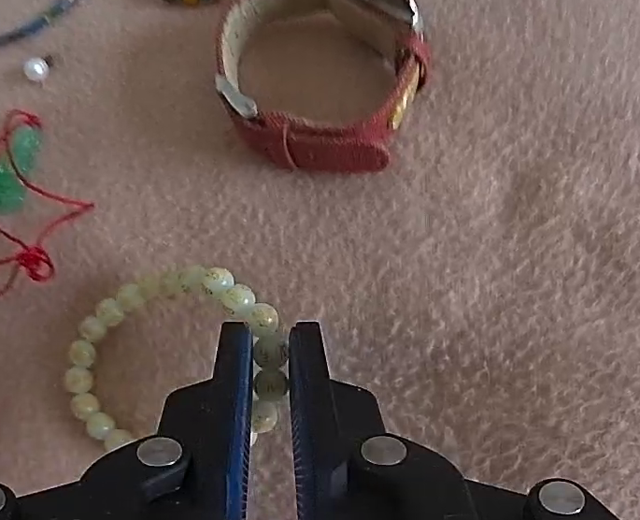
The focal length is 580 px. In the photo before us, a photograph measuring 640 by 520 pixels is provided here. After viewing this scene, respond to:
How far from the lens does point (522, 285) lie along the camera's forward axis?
14.1cm

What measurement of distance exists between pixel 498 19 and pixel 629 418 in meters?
0.121

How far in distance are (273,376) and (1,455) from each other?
0.295ft

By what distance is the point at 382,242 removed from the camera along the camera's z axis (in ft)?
0.487

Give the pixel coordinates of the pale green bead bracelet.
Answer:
[133,318]

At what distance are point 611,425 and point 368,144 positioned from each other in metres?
0.094

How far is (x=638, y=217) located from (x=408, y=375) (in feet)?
0.249

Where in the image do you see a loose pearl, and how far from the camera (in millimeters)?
(36, 70), 174 millimeters

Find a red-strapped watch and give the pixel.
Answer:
[329, 75]

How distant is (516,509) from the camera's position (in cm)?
7.1

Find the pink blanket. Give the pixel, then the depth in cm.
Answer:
[609, 150], 14.6 cm

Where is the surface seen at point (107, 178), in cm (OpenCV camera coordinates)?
(-6.3, -2.4, 16.3)

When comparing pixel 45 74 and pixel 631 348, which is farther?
pixel 45 74

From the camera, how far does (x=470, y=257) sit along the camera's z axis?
145mm

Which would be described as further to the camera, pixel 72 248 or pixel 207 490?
pixel 72 248

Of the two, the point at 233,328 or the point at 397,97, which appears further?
the point at 397,97

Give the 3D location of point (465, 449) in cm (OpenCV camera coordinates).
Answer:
(3.6, 4.6, 13.2)

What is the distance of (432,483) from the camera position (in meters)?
0.071

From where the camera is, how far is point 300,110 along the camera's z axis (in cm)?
16.0

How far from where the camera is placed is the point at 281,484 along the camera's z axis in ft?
0.446

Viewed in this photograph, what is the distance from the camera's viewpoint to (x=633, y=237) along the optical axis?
0.140m
